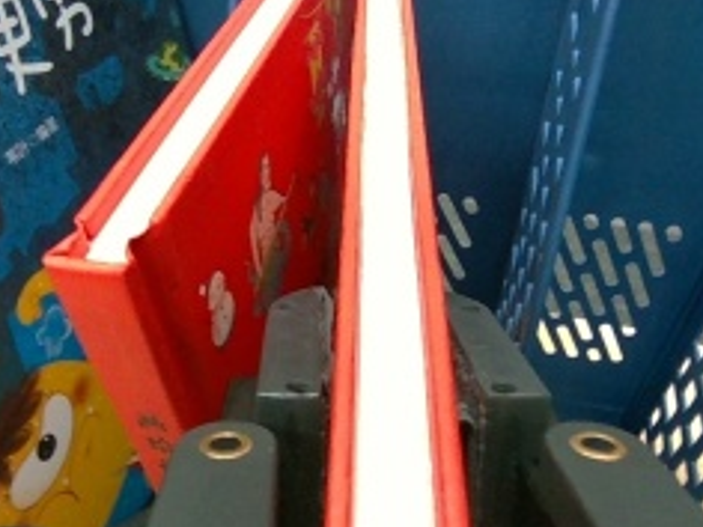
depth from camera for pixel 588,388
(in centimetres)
33.7 cm
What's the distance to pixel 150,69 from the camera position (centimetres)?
23.3 cm
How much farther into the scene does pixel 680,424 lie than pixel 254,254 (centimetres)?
17.0 cm
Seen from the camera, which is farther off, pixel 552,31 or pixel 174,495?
Pixel 552,31
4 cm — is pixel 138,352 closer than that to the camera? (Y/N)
N
